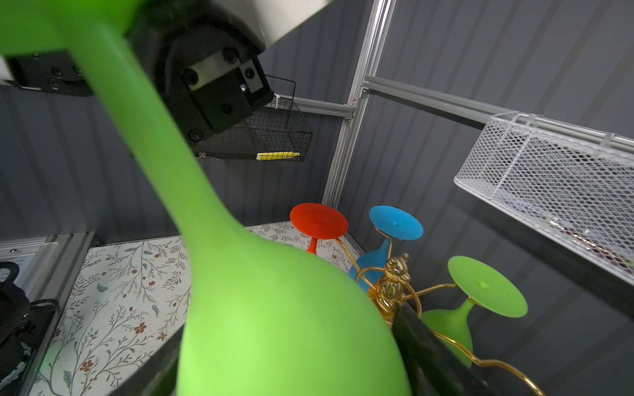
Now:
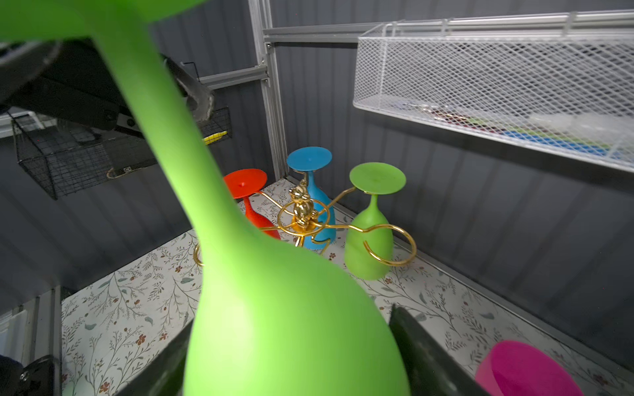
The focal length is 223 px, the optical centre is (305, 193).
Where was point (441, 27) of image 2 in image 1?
[602, 140]
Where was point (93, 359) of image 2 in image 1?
[90, 326]
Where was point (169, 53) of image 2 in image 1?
[277, 67]
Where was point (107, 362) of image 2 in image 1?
[100, 338]
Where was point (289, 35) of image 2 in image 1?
[392, 88]
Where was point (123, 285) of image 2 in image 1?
[146, 259]
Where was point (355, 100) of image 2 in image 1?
[457, 177]
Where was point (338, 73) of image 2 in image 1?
[433, 140]
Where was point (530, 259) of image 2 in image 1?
out of view
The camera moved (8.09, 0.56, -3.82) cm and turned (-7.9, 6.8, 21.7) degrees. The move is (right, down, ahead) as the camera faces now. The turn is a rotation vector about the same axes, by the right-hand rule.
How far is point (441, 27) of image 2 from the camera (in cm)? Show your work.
Match in image 1: (602, 140)
Lens distortion: small, but non-square pixels can throw off triangulation
Estimated depth ≈ 35.6 cm
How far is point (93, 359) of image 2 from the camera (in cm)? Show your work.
Match in image 1: (90, 326)
Lens distortion: small, but non-square pixels can throw off triangulation
Estimated depth ≈ 44.1 cm
